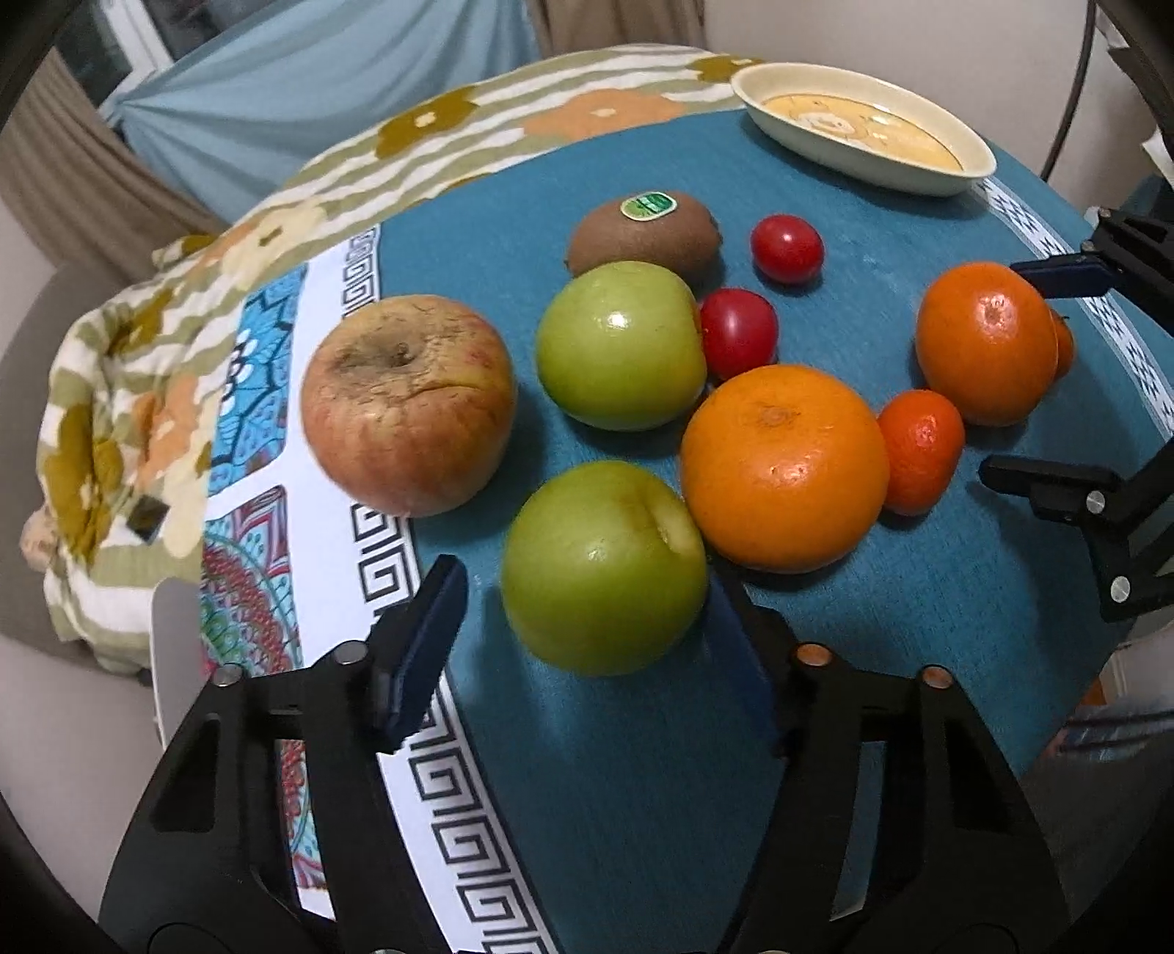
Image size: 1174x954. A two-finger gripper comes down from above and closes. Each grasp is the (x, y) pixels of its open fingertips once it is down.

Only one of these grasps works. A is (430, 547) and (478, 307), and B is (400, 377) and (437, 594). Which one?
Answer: A

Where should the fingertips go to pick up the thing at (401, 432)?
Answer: [[324, 511], [525, 323]]

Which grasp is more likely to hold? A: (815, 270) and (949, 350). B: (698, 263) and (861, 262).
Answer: B

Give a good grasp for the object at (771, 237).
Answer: [[725, 250], [845, 279]]

